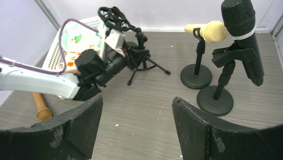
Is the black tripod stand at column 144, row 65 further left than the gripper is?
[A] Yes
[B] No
B
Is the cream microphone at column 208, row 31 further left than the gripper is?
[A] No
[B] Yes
A
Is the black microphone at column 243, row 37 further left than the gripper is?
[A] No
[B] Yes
A
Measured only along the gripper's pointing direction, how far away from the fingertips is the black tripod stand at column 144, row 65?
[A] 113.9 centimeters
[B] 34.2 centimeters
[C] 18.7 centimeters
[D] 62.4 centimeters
B
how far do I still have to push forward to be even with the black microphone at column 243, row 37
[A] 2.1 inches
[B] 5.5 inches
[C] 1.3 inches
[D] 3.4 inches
B
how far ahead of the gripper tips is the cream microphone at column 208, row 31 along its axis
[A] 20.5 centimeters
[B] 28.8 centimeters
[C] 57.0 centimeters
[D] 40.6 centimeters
A
